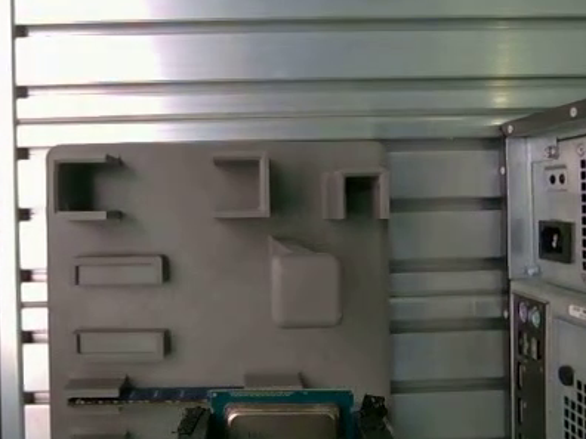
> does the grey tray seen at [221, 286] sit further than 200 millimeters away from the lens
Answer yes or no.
yes
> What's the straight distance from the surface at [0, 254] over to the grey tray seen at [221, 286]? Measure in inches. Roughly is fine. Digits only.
6
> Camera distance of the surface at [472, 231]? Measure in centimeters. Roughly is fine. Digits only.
40
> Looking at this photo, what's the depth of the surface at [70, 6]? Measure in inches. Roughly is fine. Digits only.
15
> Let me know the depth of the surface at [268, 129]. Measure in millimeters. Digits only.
383
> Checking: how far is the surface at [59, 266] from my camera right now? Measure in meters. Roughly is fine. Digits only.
0.36
